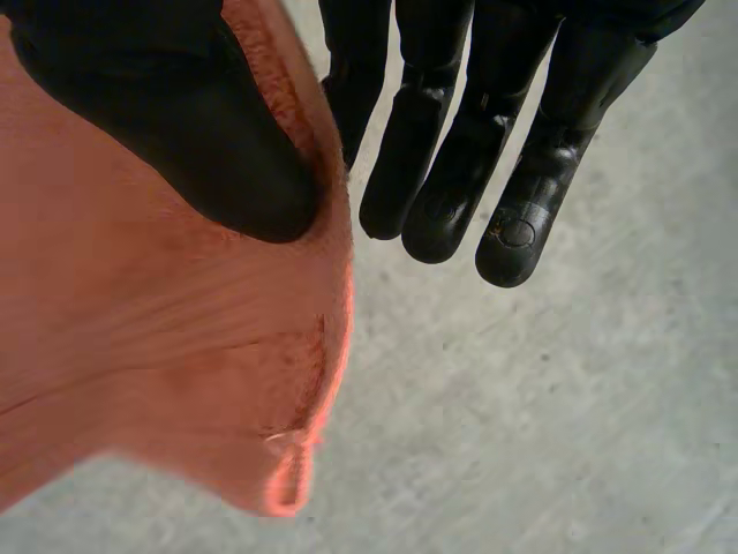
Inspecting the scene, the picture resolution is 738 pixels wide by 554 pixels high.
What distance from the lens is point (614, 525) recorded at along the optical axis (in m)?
0.77

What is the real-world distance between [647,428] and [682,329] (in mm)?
189

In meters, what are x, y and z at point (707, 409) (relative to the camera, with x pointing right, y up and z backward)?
(0.631, -0.250, -0.828)

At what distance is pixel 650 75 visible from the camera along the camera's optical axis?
2.633ft

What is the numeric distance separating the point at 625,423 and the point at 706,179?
1.547 feet

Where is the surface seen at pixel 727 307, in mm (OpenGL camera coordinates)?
(679, -65, -844)

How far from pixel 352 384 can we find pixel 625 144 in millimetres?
623

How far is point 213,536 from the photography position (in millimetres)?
580

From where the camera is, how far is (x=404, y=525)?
0.66m

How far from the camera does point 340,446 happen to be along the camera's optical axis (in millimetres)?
637

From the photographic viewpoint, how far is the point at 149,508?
0.56 m

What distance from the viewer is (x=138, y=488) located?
1.829ft

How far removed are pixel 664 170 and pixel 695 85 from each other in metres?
0.17

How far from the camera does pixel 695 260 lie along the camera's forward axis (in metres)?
0.83

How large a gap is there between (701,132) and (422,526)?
0.85 metres

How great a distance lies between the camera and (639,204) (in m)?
0.79

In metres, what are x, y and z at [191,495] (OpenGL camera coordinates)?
(-0.220, -0.283, -0.574)

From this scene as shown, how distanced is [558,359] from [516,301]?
0.12m
